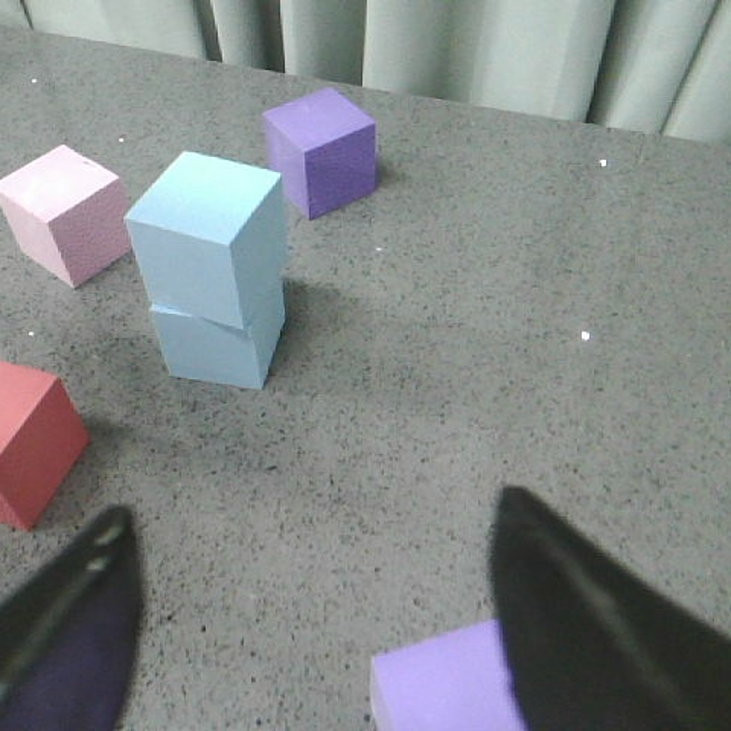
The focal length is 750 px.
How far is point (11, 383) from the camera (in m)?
0.386
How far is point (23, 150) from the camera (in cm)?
63.0
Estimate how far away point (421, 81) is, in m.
0.664
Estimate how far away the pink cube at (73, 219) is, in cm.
49.4
